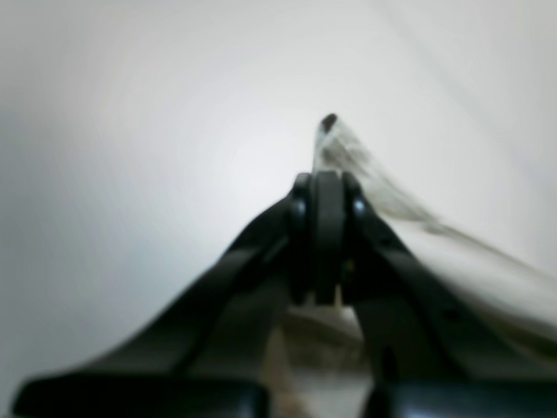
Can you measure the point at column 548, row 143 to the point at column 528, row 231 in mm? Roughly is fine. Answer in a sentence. The direct distance between the point at column 548, row 143 and the point at column 528, row 231 works out to 91 mm.
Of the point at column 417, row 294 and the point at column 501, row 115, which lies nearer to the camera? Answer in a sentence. Of the point at column 417, row 294 and the point at column 501, row 115, nearest the camera position is the point at column 417, row 294.
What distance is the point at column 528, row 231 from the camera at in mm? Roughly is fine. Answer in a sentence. From the viewpoint of this photo, the point at column 528, row 231 is 211 mm away.
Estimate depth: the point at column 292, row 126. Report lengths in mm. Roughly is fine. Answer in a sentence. The point at column 292, row 126 is at a depth of 217 mm.
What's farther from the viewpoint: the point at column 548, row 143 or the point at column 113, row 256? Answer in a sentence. Comparing the point at column 548, row 143 with the point at column 113, row 256, the object at greater depth is the point at column 548, row 143.
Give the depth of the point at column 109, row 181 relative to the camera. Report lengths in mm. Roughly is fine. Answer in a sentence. In camera coordinates, the point at column 109, row 181 has a depth of 192 mm.
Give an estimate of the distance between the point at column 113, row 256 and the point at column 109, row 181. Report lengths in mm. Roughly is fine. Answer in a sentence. The 3D distance between the point at column 113, row 256 and the point at column 109, row 181 comes to 44 mm.
